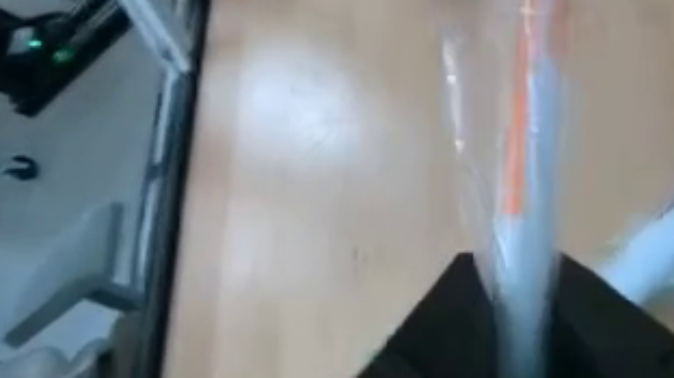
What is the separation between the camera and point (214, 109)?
44.0 centimetres

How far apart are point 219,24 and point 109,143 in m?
0.130

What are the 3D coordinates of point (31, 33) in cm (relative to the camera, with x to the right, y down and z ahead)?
(-27.6, -14.4, 69.1)

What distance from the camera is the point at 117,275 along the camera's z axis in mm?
444

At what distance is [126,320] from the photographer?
41.7 cm

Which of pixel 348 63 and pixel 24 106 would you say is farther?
pixel 24 106

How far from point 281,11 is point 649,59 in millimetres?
254

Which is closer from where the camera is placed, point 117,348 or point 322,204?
point 322,204

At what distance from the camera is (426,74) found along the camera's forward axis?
0.298 m

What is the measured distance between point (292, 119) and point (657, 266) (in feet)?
0.752

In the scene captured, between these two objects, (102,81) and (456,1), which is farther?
(102,81)

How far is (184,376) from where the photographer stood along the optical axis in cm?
35.6

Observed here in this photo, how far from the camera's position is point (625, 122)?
0.213m

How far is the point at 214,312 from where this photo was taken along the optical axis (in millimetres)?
356

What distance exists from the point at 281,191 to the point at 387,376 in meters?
0.286

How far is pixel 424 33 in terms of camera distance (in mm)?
310

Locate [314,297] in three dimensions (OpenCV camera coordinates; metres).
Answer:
(-0.008, 0.045, 0.302)

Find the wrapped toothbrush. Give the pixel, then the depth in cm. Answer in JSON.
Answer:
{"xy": [515, 223], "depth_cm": 8.9}
